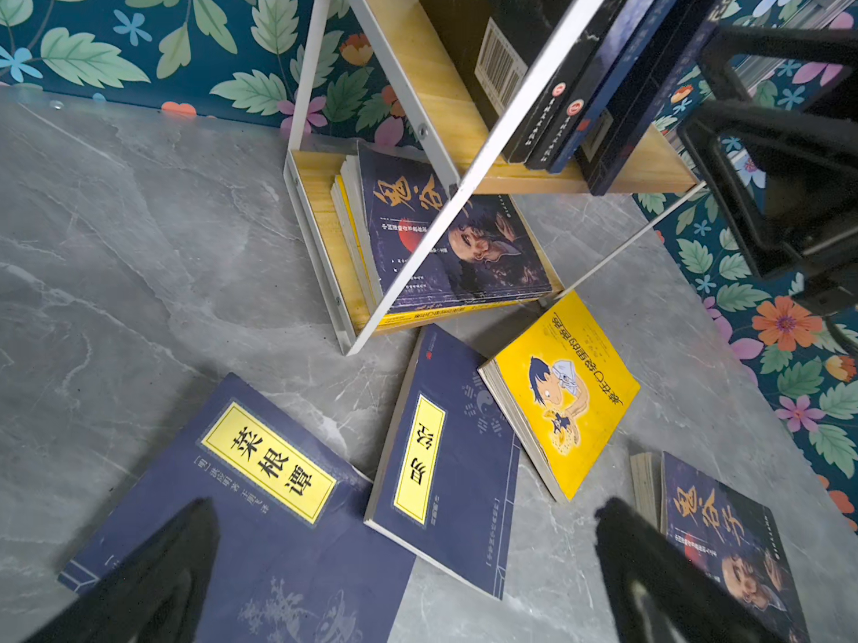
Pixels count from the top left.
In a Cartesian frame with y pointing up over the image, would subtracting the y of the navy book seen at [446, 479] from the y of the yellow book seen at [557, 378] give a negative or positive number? positive
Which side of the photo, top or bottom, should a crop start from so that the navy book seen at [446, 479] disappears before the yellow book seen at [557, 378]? bottom
